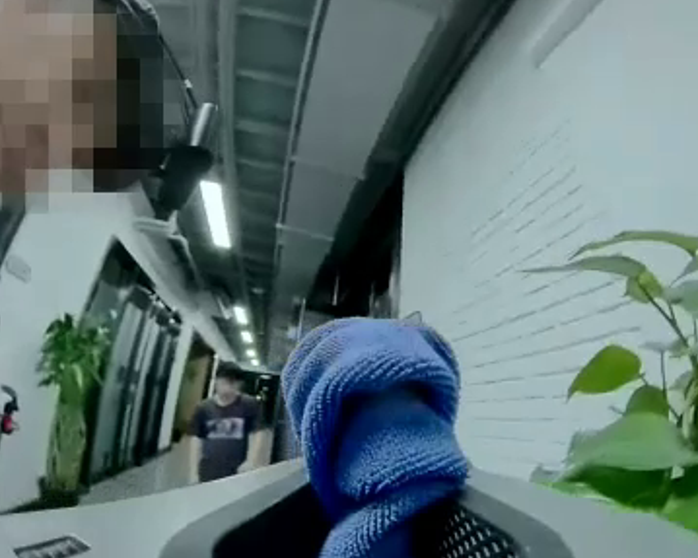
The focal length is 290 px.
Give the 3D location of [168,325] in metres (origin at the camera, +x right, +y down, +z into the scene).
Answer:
(-3.136, 0.745, 4.715)

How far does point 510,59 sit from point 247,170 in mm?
2444

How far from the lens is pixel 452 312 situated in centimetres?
132.6

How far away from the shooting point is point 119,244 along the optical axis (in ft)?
9.72

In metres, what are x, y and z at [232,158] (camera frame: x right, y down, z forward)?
(-1.105, -1.145, 2.673)

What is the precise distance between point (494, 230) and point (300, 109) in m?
1.48

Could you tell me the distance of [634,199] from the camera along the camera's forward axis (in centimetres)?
56.2

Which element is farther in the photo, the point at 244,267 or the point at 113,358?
the point at 244,267

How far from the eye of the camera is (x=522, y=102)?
107.9 centimetres

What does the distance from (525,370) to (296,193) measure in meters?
2.32

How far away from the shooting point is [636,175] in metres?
0.56

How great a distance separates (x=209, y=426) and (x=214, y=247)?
9.527 ft

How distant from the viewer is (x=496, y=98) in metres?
1.27

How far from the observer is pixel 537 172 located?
94.5cm

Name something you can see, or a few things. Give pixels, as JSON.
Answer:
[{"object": "cloth", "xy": [370, 475]}]

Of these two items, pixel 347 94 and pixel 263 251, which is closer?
pixel 347 94

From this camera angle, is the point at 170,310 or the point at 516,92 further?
the point at 170,310

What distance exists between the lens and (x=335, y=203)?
105.14 inches
